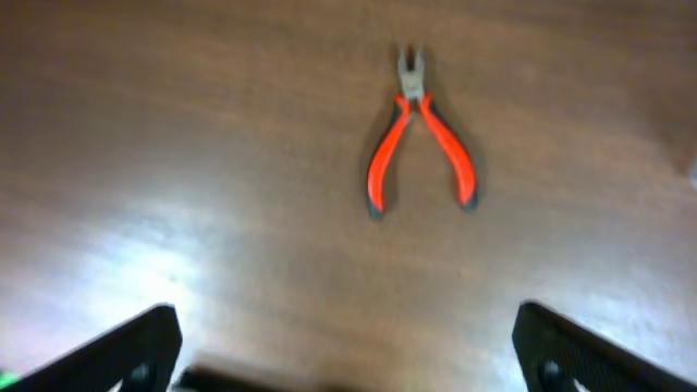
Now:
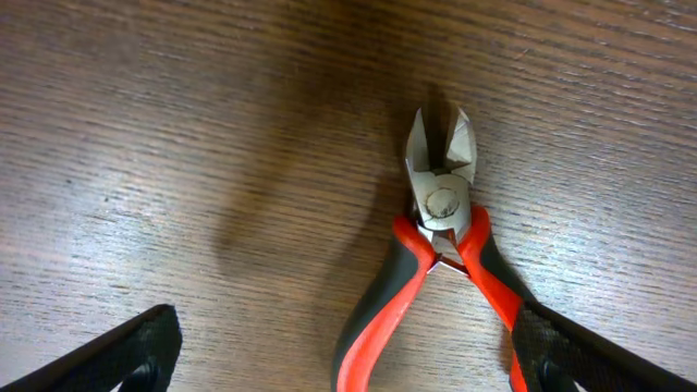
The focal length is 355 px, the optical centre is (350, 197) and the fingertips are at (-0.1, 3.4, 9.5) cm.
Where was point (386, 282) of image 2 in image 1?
[392, 121]
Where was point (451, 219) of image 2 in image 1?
[416, 91]
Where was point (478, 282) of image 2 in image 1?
[428, 119]
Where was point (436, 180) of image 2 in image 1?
[409, 72]
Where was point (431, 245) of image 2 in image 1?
[410, 103]
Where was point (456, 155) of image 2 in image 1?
[418, 64]
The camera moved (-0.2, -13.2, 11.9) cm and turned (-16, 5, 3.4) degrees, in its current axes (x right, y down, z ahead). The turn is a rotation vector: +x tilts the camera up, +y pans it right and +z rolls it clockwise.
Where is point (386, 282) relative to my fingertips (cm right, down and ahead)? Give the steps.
In image 1: (392, 121)
Lens distortion: small
With the camera's turn undone = (392, 121) rotated by (16, -5, -3.4) degrees = (355, 7)
Parallax in y = 7 - 282 = -275 px
Pixels from centre = 7 - 197 = -190 px
Depth = (focal length * move down - pixels from centre * move ahead) / parallax = (355 * (-13.2) - (-190) * 11.9) / (-275) = (-4686 - (-2261)) / (-275) = -2425 / (-275) = 8.8 cm
Right of the camera = (x - centre x) * depth / focal length = (386 - 350) * 8.8 / 355 = 0.9 cm
Down from the camera = (y - centre y) * depth / focal length = (282 - 197) * 8.8 / 355 = 2.1 cm
From the fingertips = (right, down, depth) - fingertips = (0.9, 2.1, 8.8) - (-0.1, 3.4, 9.5) = (1.0, -1.3, -0.7) cm
Between the fingers? maybe
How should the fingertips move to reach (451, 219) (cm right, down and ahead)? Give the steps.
In image 1: (416, 91)
Lens distortion: small
With the camera's turn undone = (416, 91) rotated by (16, -5, -3.4) degrees = (381, -31)
Parallax in y = -31 - 219 = -250 px
Pixels from centre = -31 - 197 = -228 px
Depth = (focal length * move down - pixels from centre * move ahead) / parallax = (355 * (-13.2) - (-228) * 11.9) / (-250) = (-4686 - (-2713.2)) / (-250) = -1972.8 / (-250) = 7.9 cm
Right of the camera = (x - centre x) * depth / focal length = (451 - 350) * 7.9 / 355 = 2.2 cm
Down from the camera = (y - centre y) * depth / focal length = (219 - 197) * 7.9 / 355 = 0.5 cm
From the fingertips = (right, down, depth) - fingertips = (2.2, 0.5, 7.9) - (-0.1, 3.4, 9.5) = (2.3, -2.9, -1.6) cm
Between the fingers? no
